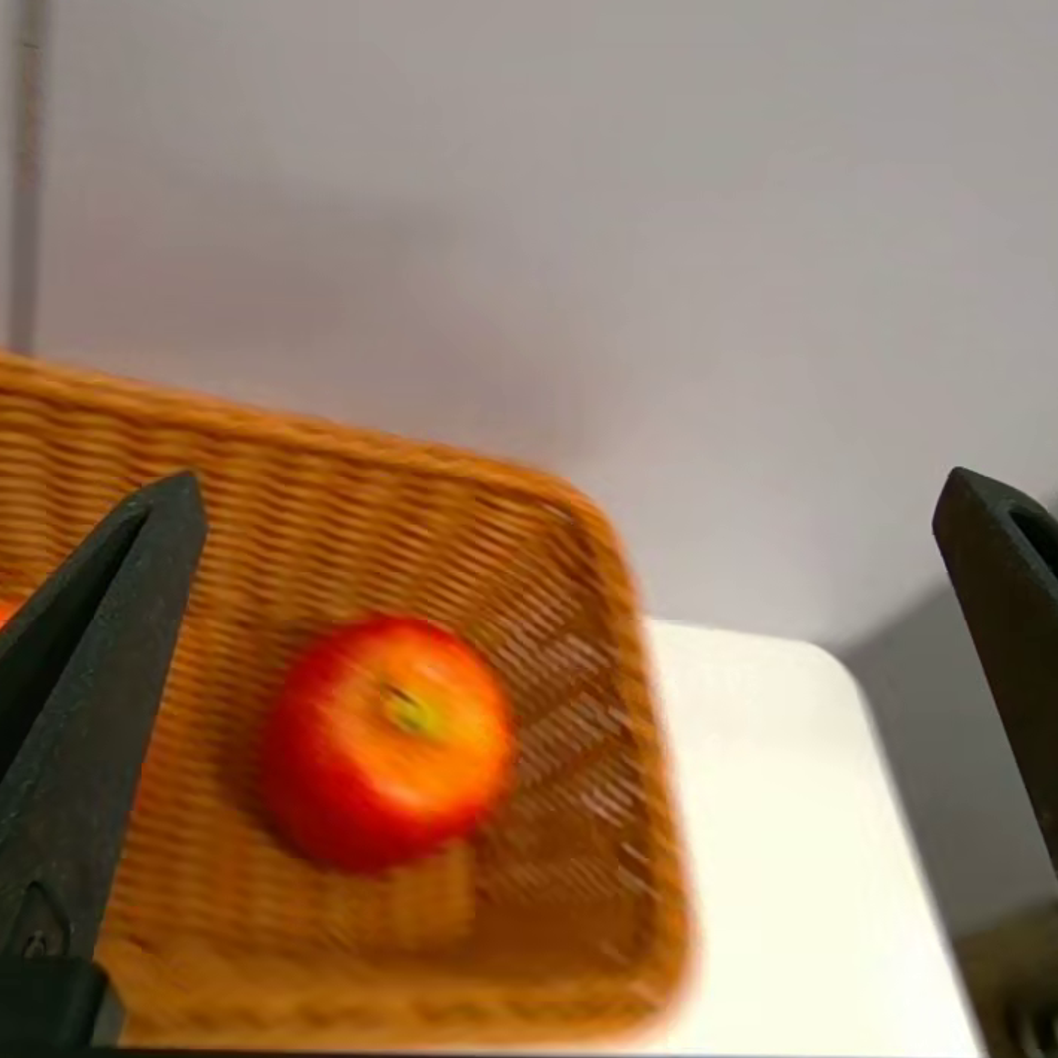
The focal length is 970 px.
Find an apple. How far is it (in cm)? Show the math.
Position in the image: (386, 739)
Endpoints: (260, 745), (513, 745)
Span in the image = 513 - 260 = 253 px
Physical span ~ 7.7 cm
Depth = focal length * physical span / span in the image = 970 * 7.7 / 253 = 29.5 cm
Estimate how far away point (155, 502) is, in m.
0.110
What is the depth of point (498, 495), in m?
0.357
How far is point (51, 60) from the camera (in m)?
0.230
